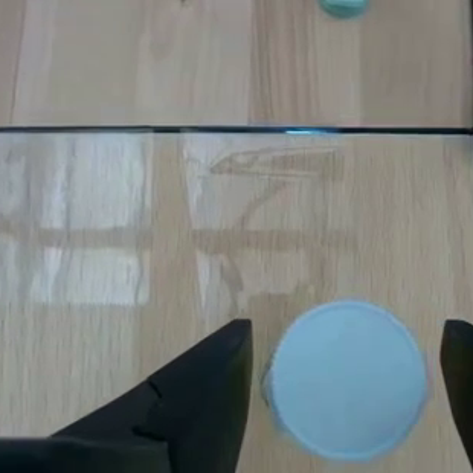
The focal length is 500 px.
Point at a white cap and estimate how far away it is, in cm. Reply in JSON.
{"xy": [345, 388], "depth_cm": 8.3}
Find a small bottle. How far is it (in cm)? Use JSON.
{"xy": [348, 8], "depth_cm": 21.6}
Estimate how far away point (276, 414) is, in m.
0.08
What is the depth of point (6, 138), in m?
0.15
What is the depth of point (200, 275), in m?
0.15
